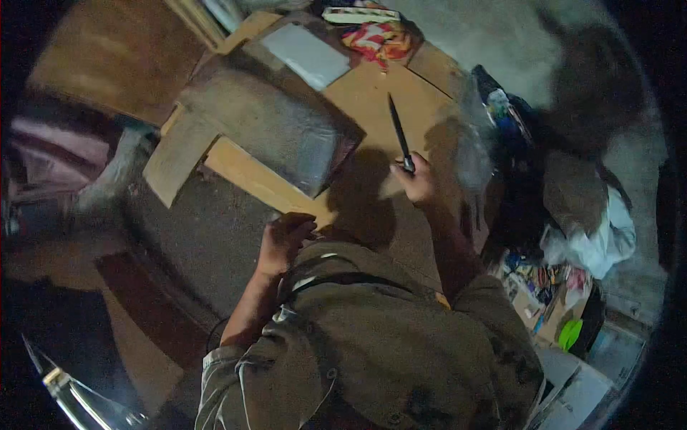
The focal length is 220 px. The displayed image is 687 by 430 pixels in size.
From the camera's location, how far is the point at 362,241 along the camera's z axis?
1.678 feet

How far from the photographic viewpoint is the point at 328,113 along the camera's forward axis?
0.489 m

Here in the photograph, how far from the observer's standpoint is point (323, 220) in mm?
517

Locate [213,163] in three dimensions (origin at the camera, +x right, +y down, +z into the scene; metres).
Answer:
(-0.313, -0.129, 0.489)

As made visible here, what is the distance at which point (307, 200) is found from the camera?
51.8cm

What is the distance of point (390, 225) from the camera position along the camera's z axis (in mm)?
516

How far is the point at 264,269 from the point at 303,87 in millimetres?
428

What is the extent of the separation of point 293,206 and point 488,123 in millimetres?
649

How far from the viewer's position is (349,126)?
0.498m

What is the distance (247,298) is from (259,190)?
10.83 inches

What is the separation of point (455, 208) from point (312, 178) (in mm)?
385

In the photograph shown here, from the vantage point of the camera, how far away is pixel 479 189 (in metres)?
0.542

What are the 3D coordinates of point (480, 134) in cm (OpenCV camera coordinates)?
(44.2, -24.6, 53.8)

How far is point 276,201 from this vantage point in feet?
1.712

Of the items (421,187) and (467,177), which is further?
(467,177)

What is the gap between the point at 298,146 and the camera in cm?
47.0

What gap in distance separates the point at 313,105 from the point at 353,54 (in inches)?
8.44

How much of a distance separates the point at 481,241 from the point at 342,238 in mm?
423

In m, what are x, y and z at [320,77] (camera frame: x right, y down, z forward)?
(-0.040, -0.346, 0.478)
